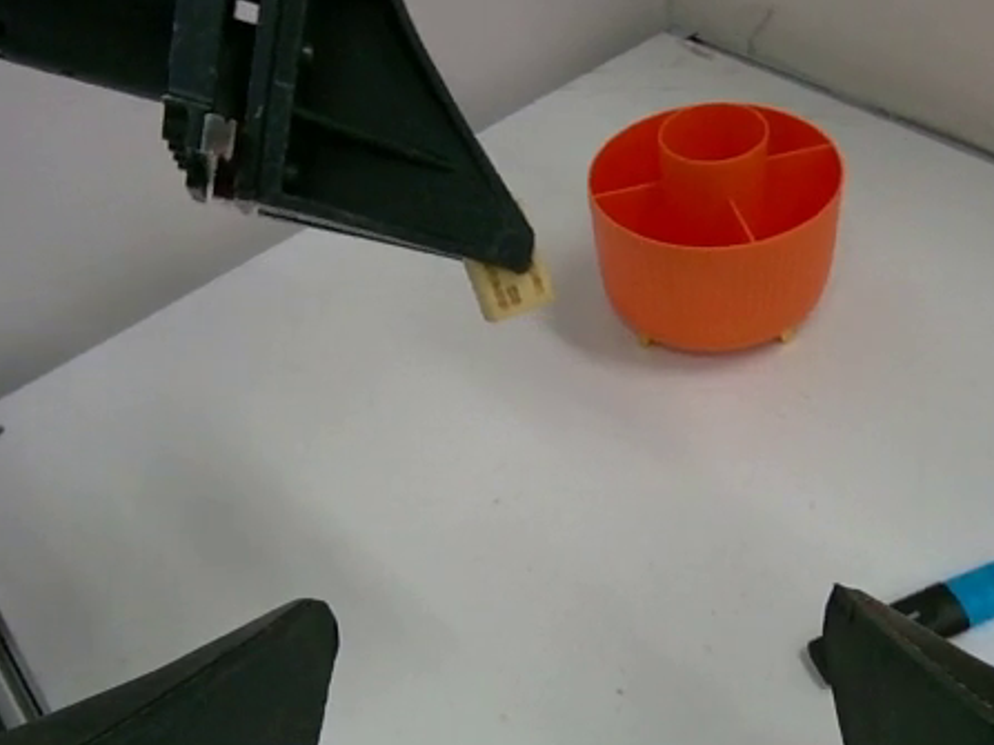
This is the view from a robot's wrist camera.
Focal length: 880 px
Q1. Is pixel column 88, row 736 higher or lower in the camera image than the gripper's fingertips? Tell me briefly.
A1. In the camera image, pixel column 88, row 736 appears lower than the gripper's fingertips.

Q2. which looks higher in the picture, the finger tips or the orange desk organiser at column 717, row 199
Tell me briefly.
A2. In the picture, the orange desk organiser at column 717, row 199 appears higher than the finger tips.

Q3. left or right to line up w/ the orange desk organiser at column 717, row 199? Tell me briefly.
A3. For the orange desk organiser at column 717, row 199, it's right.

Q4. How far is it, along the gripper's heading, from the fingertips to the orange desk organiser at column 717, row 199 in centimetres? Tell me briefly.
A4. Around 35 centimeters forward.

